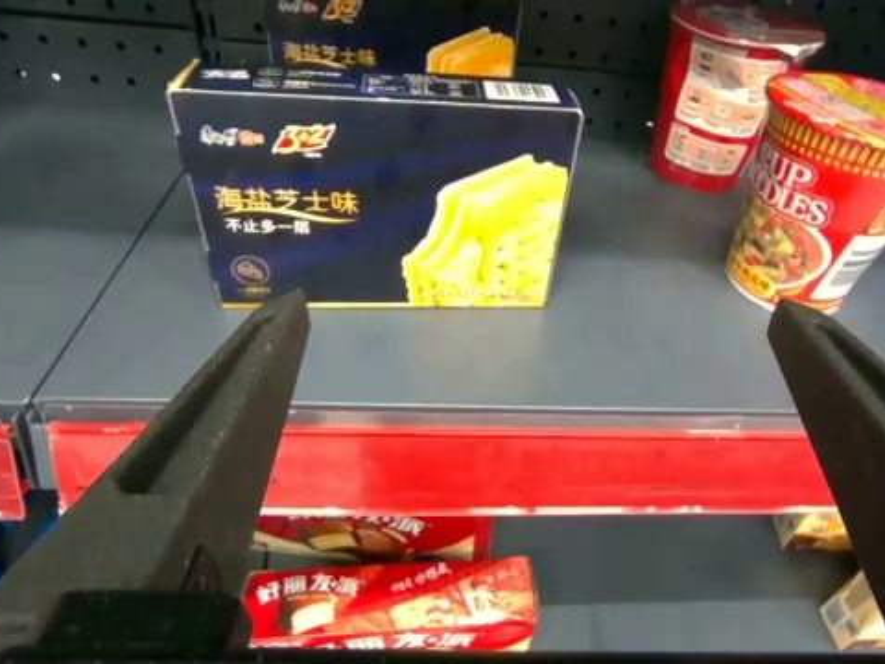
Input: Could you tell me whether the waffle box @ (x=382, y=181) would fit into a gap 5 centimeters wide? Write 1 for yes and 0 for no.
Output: 0
